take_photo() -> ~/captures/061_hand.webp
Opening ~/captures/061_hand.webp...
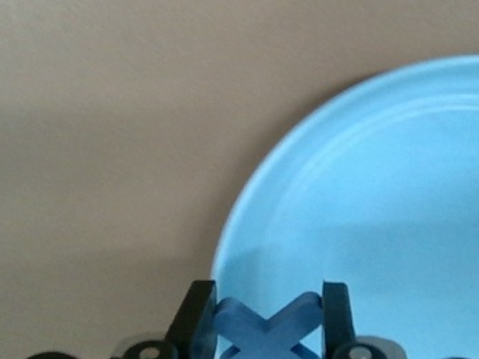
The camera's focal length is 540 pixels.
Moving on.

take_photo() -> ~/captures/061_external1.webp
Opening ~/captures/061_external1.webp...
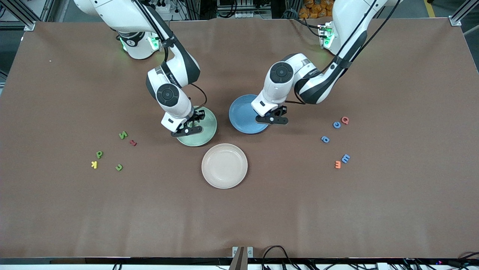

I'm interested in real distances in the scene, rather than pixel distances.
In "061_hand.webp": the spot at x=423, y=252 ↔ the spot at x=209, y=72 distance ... 11.3 centimeters.
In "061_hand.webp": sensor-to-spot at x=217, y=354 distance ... 17.5 centimeters.
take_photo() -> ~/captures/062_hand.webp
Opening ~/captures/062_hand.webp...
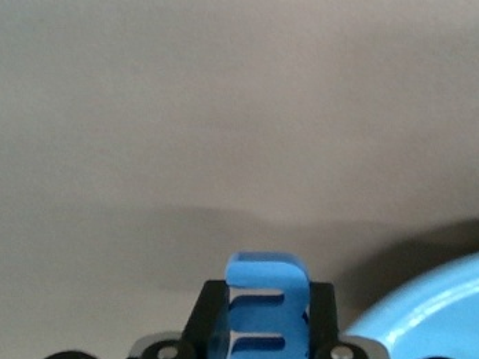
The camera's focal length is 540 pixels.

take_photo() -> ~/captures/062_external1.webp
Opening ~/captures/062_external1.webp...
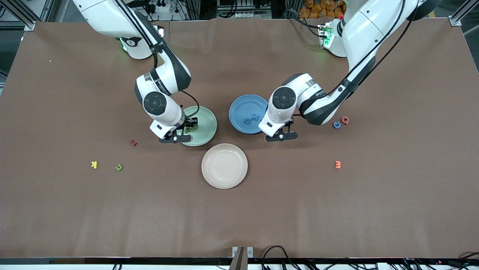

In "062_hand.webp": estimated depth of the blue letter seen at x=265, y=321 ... 15.7 centimeters.
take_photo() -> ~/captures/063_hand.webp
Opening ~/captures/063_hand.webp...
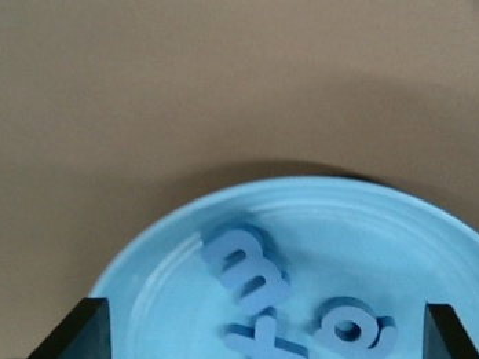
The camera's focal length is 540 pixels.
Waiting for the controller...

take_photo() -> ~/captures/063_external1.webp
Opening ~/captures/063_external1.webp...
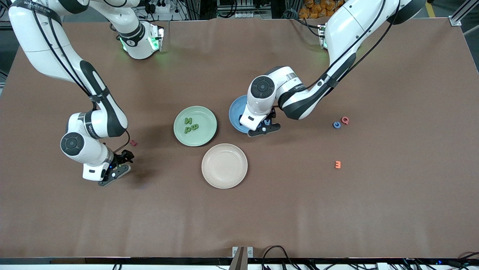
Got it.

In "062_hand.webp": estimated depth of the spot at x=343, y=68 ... 17.8 centimeters.
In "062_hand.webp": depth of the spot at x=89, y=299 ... 23.0 centimeters.
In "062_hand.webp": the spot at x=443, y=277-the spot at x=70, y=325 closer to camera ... The spot at x=443, y=277.
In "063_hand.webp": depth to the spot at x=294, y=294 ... 23.0 centimeters.
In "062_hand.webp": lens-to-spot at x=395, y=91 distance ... 17.8 centimeters.
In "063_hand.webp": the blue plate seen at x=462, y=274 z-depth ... 21.3 centimeters.
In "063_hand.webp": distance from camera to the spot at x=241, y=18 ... 20.0 centimeters.
